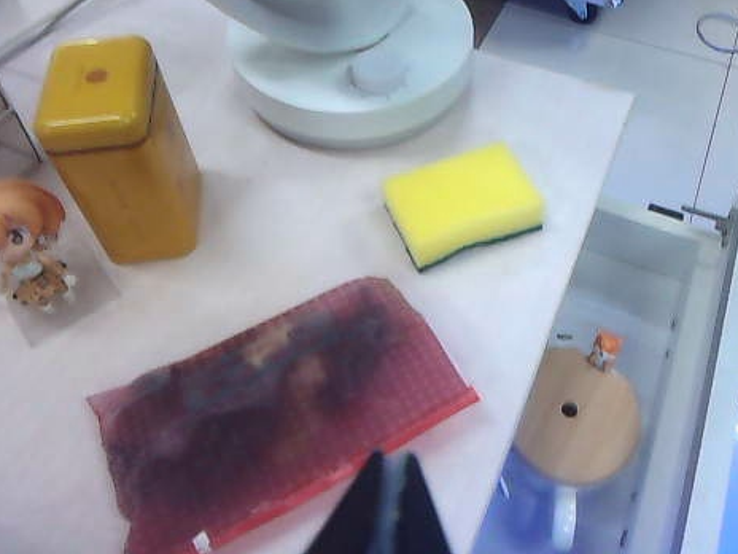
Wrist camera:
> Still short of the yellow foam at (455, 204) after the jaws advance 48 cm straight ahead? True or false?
False.
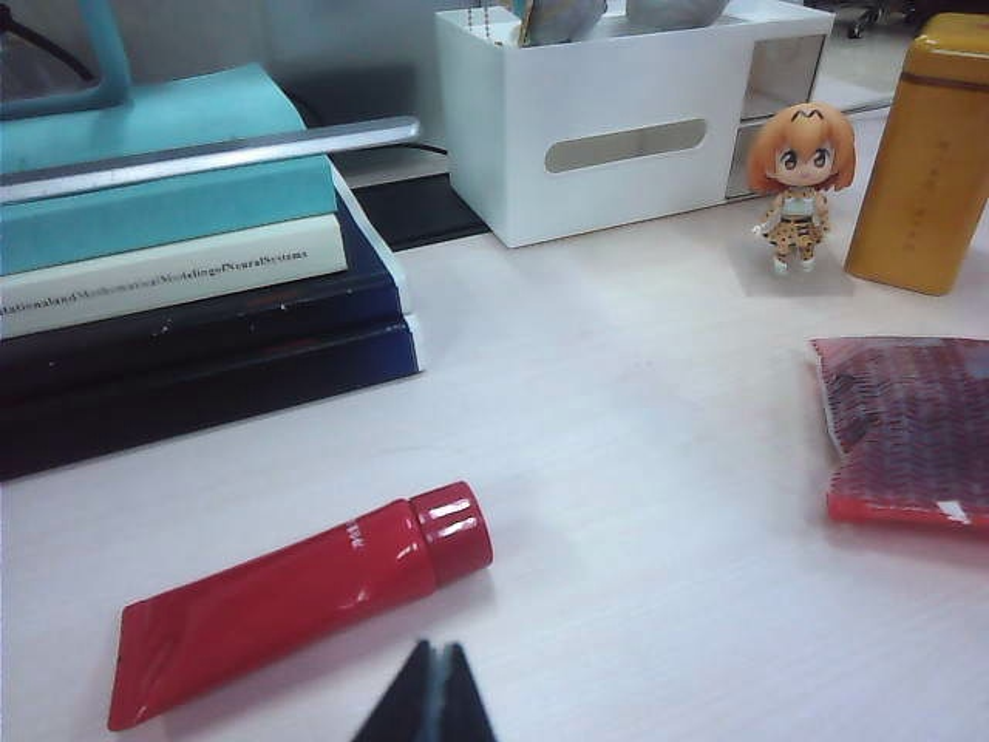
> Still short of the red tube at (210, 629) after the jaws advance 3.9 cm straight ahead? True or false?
True.
